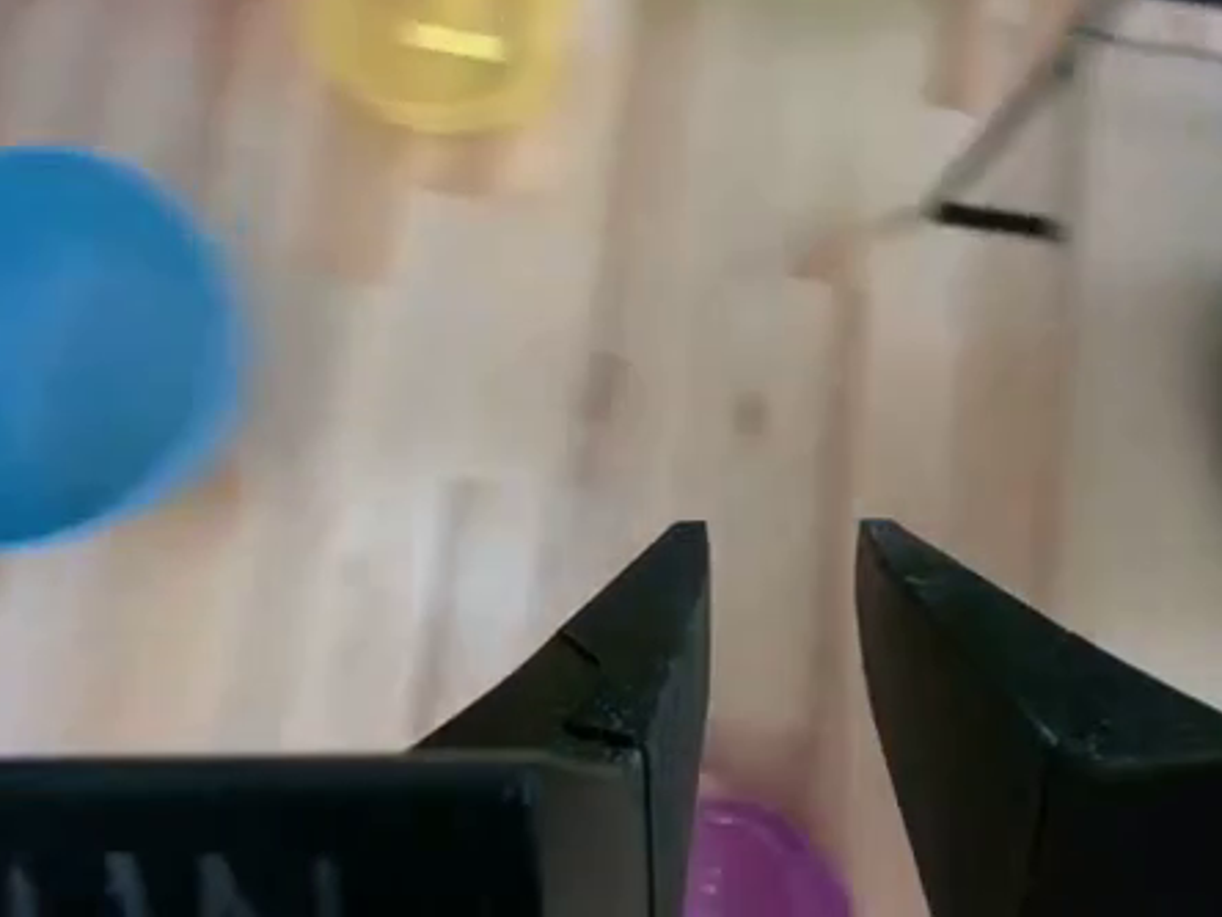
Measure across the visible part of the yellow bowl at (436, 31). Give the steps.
True size ≈ 12.3 cm
Edge pixels: (306, 30), (568, 30)
Apparent size = 568 - 306 = 262 px
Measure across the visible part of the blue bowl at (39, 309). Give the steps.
True size ≈ 14.7 cm
Edge pixels: (41, 150), (41, 541)
Apparent size = 541 - 150 = 391 px
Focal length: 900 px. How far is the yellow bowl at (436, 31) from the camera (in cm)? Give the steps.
Distance = focal length * true size / apparent size = 900 * 12.3 / 262 = 42.3 cm
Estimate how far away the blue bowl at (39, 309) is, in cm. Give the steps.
Distance = focal length * true size / apparent size = 900 * 14.7 / 391 = 33.8 cm
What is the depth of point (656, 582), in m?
0.087
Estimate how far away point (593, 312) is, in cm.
41.0
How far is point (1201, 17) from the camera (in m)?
0.455
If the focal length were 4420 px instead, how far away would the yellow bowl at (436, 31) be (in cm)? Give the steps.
Distance = focal length * true size / apparent size = 4420 * 12.3 / 262 = 207.5 cm
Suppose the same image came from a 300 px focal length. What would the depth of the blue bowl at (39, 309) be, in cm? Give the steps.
Distance = focal length * true size / apparent size = 300 * 14.7 / 391 = 11.3 cm
